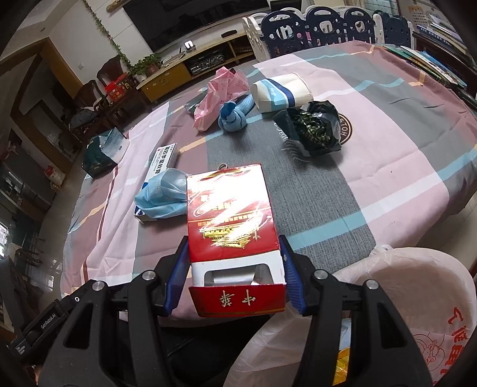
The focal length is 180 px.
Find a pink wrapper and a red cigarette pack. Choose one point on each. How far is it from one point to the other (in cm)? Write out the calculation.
Pink wrapper: pixel (227, 86), depth ≈ 27.0 cm
Red cigarette pack: pixel (234, 247), depth ≈ 10.2 cm
Offset in the image plane ≈ 21.0 cm
Depth offset = 27.0 - 10.2 = 16.8 cm
Straight-line distance = sqrt(offset in the image plane^2 + depth offset^2) = sqrt(21.0^2 + 16.8^2) = 26.9 cm
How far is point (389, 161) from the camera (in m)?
0.154
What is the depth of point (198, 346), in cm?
19.4
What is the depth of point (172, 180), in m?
0.207
